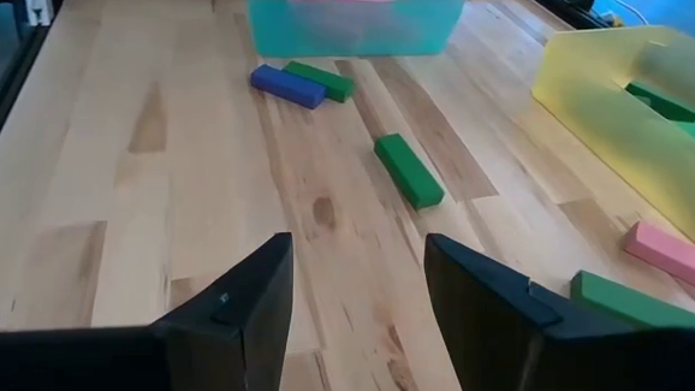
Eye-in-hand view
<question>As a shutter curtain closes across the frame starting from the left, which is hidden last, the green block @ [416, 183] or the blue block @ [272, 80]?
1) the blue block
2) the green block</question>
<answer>2</answer>
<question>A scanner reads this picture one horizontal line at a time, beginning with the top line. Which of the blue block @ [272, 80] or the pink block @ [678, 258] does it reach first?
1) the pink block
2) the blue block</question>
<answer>2</answer>
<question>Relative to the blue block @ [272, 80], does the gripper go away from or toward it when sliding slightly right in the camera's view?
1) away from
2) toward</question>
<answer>1</answer>
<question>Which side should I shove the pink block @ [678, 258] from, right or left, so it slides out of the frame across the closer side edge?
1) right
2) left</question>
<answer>2</answer>
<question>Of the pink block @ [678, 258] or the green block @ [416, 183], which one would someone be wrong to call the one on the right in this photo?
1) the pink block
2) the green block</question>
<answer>2</answer>
